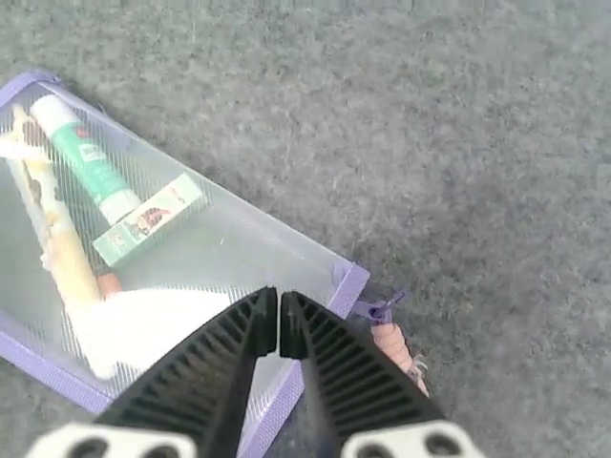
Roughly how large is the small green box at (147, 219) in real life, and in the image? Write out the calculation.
Actual span ≈ 6.3 cm
Opposite edges: (101, 255), (195, 183)
Span in the image = √((195 - 101)² + (255 - 183)²) = 118 px
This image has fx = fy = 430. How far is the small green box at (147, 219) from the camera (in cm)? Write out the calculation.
Depth = focal length · actual span / span in the image = 430 · 6.3 / 118 = 23.0 cm
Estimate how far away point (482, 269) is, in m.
0.247
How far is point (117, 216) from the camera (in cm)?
23.5
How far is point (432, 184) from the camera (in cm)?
25.9
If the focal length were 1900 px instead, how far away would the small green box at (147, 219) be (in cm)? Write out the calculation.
Depth = focal length · actual span / span in the image = 1900 · 6.3 / 118 = 101.4 cm
